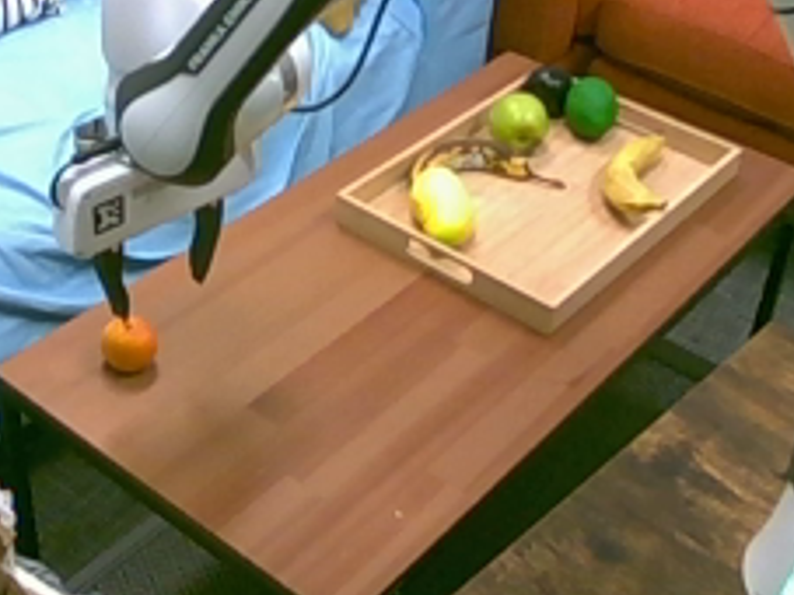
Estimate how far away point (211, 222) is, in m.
1.29
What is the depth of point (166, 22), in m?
1.10
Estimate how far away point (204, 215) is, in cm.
128.0
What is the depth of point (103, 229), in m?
1.19
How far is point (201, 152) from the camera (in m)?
1.02
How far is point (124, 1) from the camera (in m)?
1.09
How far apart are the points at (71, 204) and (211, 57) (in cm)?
24.3
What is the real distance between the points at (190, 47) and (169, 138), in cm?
7.2
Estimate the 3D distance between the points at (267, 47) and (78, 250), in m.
0.32
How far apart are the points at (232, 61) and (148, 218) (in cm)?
28.3
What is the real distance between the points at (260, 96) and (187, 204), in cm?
21.7
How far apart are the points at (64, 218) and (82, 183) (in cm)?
3.7
